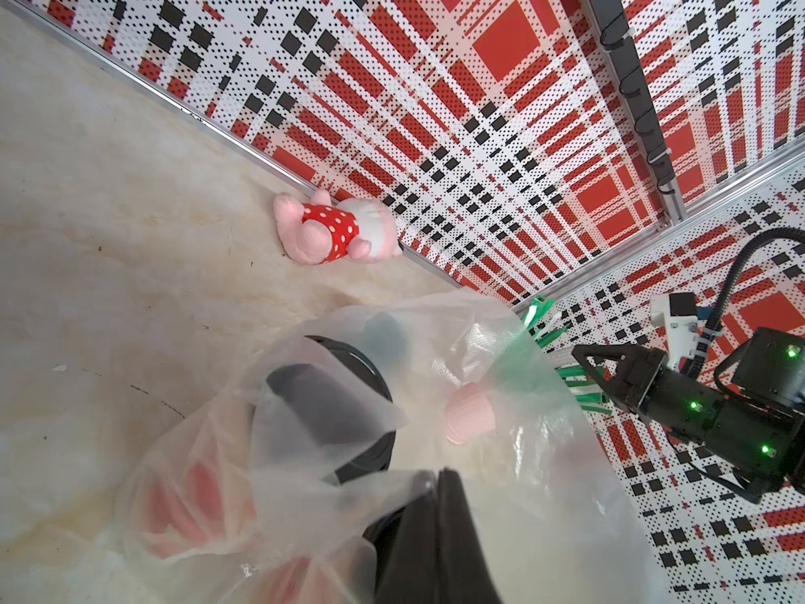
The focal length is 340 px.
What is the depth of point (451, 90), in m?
0.508
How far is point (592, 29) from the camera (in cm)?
46.0
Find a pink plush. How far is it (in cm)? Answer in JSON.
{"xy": [326, 231], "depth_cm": 40.1}
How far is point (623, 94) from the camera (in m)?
0.492
